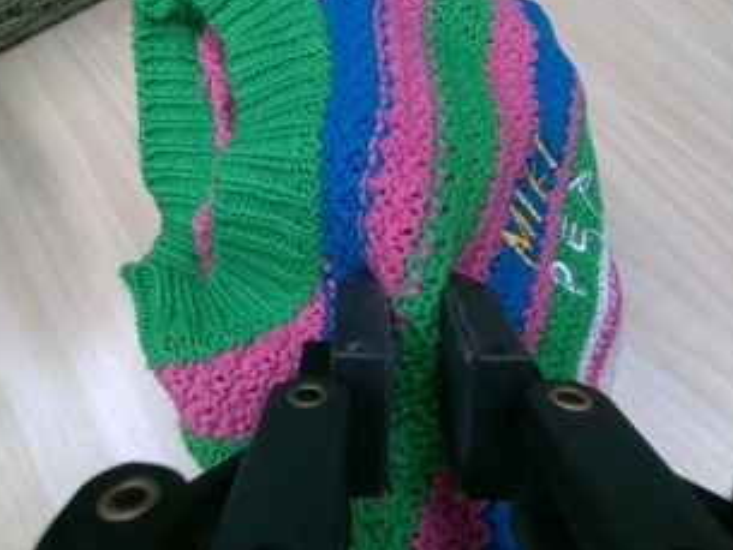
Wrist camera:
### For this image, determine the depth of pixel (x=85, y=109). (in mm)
282 mm

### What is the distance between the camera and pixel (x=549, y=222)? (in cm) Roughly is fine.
13 cm

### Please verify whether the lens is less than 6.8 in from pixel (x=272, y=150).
Yep

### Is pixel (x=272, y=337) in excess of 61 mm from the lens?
Yep

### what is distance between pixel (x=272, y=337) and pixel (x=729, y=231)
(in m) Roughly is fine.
0.22 m

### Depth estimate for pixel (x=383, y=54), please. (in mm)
115 mm

